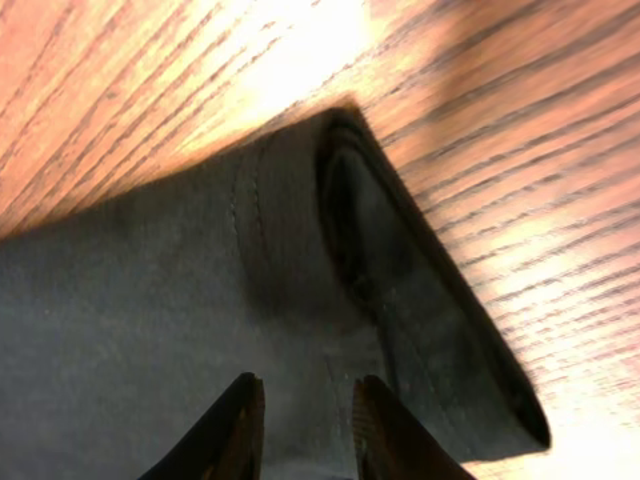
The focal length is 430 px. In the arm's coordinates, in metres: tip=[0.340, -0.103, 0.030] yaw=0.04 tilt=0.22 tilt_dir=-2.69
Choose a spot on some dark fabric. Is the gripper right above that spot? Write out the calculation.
Dark fabric: pixel (262, 267)
Going straight down, the gripper lands at: (330, 304)
Offset right in the picture ≈ -0.021 m
Offset up in the picture ≈ 0.009 m
Picture right, in the arm's axes = (cos(yaw), sin(yaw)) = (cos(0.04), sin(0.04)) = (0.999, 0.040)
Picture up, in the arm's axes = (-sin(yaw), cos(yaw)) = (-0.040, 0.999)
Move = offset right · picture right + offset up · picture up = -0.021 · (0.999, 0.040) + 0.009 · (-0.040, 0.999) = (-0.021, 0.008) m
Target = tip + move = (0.340, -0.103) + (-0.021, 0.008) = (0.319, -0.095) m
Length of the move = √((-0.021)² + 0.008²) = 0.022 m
Lined up (within 0.02 m)? 0.022 ≥ 0.02, so no
